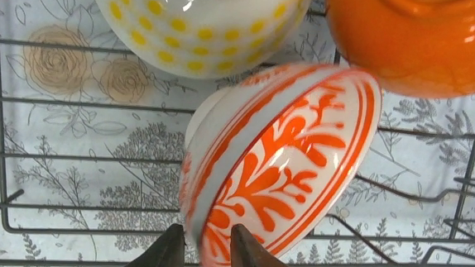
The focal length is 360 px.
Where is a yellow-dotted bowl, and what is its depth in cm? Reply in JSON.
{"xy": [202, 17], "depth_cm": 15.3}
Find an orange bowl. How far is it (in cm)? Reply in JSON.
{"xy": [450, 34], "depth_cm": 13.6}
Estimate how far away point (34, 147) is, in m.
0.223
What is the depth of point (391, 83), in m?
0.176
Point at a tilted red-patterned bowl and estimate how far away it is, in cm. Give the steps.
Position in the image: (285, 158)
Edge pixels: (180, 204), (379, 116)
Size in the image = sqrt((379 - 180)^2 + (204 - 116)^2) = 218 px
True size ≈ 9.5 cm
Distance from the camera = focal length * true size / size in the image = 360 * 9.5 / 218 = 15.7 cm
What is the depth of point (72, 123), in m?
0.223
